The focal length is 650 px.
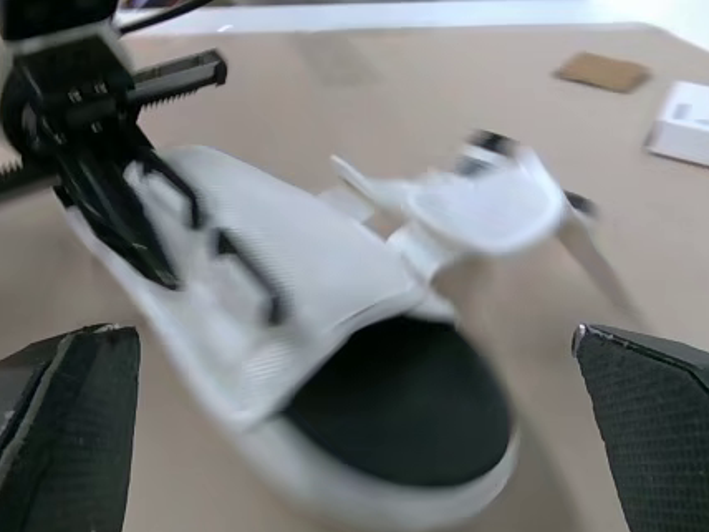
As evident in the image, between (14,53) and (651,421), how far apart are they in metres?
0.23

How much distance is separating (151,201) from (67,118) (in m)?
0.04

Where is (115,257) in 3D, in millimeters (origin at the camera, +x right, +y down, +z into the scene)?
(-87, -3, 231)

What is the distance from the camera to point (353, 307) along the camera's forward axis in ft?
0.66

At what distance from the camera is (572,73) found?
0.60m

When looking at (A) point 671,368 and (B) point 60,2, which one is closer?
(A) point 671,368

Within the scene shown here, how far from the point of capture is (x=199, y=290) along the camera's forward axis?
0.21 m

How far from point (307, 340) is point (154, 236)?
0.07 m

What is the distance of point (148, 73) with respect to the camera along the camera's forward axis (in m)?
0.26

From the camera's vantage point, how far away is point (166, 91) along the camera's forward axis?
0.26 m

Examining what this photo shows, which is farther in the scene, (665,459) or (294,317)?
(294,317)

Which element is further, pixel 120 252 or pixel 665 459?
pixel 120 252

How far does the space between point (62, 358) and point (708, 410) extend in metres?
0.07

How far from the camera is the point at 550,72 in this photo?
60.5 cm

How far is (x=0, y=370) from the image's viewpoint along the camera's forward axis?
6.9 cm

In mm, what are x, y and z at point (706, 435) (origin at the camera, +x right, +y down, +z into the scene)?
(39, 19, 75)

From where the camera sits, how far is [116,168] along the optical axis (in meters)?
0.24

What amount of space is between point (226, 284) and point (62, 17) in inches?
4.26

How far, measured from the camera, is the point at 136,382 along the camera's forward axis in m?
0.10

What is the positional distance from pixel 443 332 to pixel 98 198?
0.13m

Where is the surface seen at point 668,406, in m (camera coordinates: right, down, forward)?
(0.038, 0.017, 0.082)
